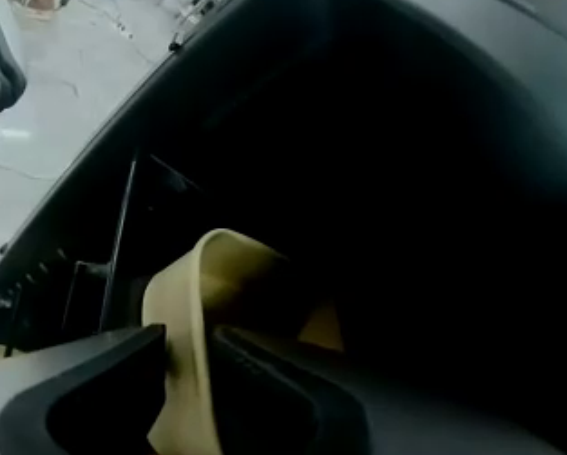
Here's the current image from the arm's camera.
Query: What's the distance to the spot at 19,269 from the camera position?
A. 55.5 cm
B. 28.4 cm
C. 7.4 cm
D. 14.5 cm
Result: B
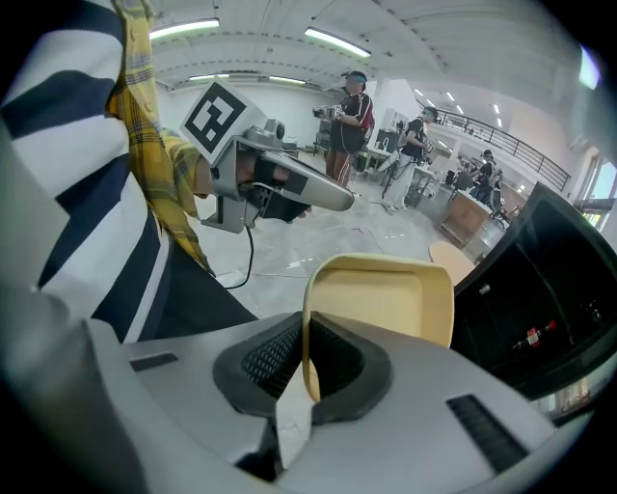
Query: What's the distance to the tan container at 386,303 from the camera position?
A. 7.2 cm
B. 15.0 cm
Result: B
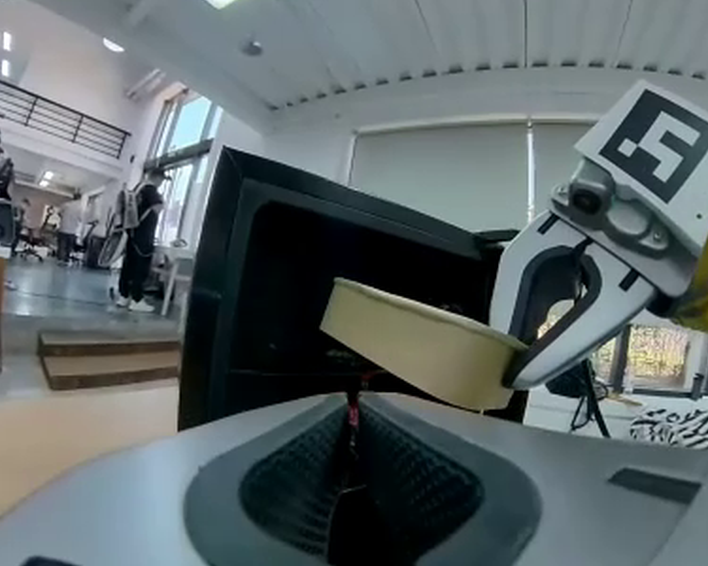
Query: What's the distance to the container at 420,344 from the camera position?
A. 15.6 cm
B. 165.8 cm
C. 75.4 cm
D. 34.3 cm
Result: A
